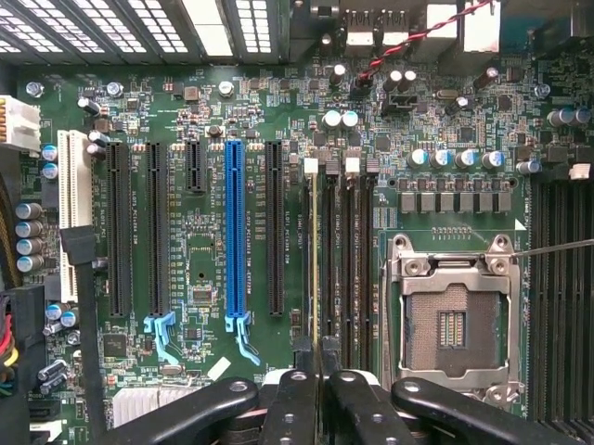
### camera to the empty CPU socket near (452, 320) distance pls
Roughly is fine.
8 inches.

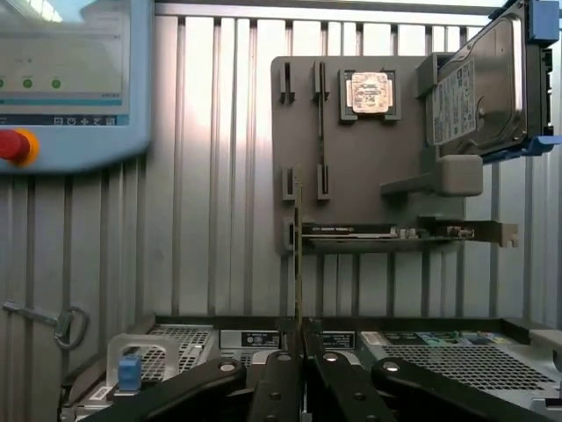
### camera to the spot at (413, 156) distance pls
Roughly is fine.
15 inches.

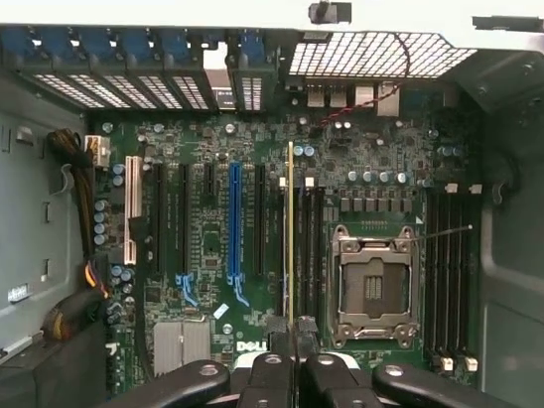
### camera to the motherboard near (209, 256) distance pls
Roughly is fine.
13 inches.

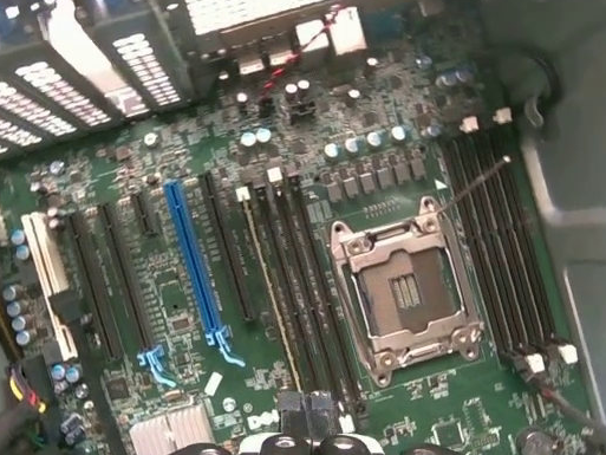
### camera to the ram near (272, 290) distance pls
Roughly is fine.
11 inches.

